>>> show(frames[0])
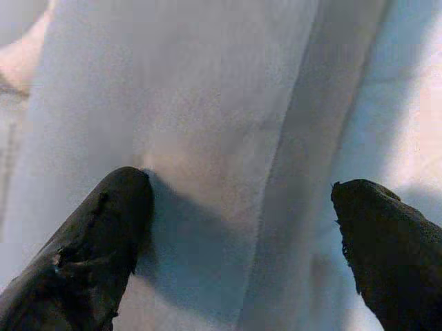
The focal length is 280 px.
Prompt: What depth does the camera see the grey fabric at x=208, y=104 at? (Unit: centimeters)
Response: 9.7 cm.

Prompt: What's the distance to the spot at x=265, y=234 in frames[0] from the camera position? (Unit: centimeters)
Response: 8.9 cm.

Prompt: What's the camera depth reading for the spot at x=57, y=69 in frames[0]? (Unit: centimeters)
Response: 11.0 cm.

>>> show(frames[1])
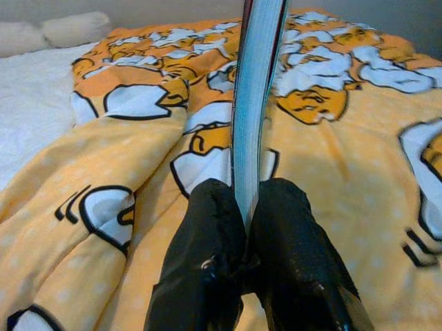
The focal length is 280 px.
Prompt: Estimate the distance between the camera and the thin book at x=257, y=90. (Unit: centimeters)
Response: 7.5 cm.

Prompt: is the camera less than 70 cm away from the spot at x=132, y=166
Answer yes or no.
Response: Yes.

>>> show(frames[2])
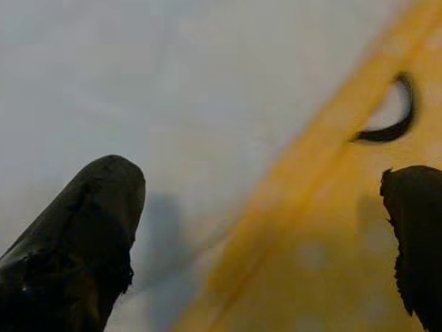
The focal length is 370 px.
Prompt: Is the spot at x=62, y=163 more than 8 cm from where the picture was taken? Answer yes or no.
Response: Yes.

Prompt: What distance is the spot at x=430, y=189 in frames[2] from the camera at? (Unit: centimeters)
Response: 8.4 cm.

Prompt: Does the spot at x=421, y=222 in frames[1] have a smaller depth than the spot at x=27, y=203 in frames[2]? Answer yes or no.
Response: No.

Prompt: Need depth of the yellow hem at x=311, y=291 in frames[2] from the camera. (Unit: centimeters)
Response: 13.9 cm.

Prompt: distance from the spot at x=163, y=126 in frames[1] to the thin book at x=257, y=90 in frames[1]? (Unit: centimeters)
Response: 32.8 cm.

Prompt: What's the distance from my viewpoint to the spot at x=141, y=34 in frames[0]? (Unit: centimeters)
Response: 9.4 cm.

